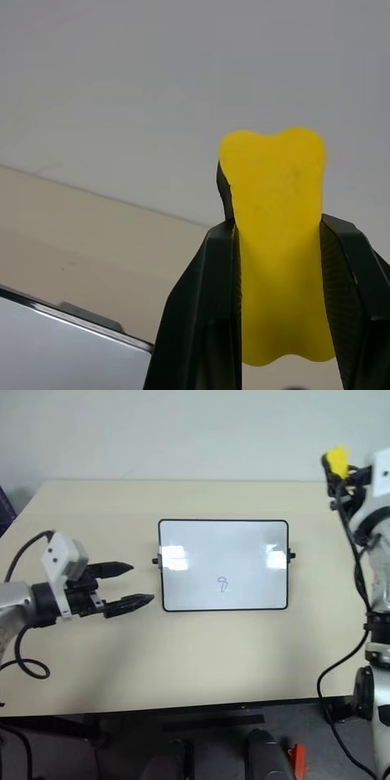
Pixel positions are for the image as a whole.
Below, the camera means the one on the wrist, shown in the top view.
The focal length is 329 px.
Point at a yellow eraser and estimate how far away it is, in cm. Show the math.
Position in the image: (279, 250)
Edge pixels: (271, 135), (285, 354)
Size in the image = √((285 − 271)² + (354 − 135)²) = 219 px
Physical size ≈ 6.4 cm
Distance = focal length × physical size / size in the image = 329 × 6.4 / 219 = 9.6 cm
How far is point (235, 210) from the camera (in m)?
0.096
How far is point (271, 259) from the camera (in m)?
0.093
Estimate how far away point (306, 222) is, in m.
0.095
